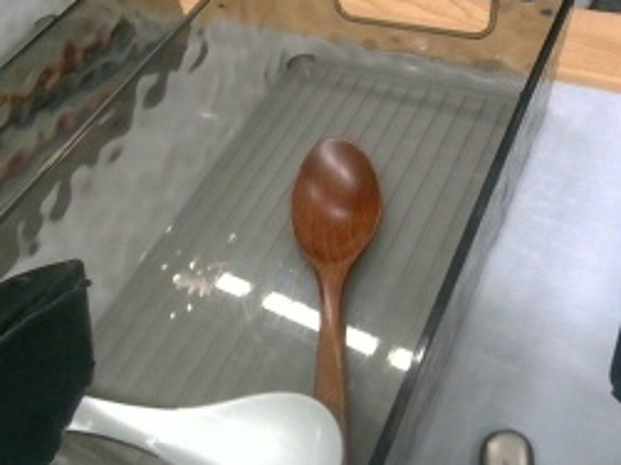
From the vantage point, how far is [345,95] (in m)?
0.308

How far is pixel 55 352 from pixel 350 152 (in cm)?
18.7

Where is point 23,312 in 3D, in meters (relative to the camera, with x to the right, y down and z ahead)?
(-0.037, 0.011, 0.069)

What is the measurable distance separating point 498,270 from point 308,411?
10.2cm

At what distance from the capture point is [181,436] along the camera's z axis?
0.624ft

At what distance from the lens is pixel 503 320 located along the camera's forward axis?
0.706ft

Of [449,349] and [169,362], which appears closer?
[449,349]

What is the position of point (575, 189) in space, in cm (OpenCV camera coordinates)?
(12.0, -1.9, 24.7)

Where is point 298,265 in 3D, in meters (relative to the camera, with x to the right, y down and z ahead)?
(-0.006, 0.015, 0.245)

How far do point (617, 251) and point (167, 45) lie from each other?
0.210 metres

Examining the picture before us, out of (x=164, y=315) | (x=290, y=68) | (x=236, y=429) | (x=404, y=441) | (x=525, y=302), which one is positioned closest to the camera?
(x=404, y=441)

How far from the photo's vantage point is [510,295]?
0.725ft

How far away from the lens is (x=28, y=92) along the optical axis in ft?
0.847

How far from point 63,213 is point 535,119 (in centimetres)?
19.6

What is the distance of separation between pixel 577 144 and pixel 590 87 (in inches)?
1.65

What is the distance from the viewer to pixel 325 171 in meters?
0.240

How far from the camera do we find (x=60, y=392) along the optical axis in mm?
75

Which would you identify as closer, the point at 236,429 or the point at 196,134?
the point at 236,429

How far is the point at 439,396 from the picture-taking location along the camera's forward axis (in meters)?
0.201

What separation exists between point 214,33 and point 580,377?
218 mm

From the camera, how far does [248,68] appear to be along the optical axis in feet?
0.966

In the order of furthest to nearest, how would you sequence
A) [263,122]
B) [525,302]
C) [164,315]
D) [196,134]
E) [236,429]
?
[263,122]
[196,134]
[164,315]
[525,302]
[236,429]
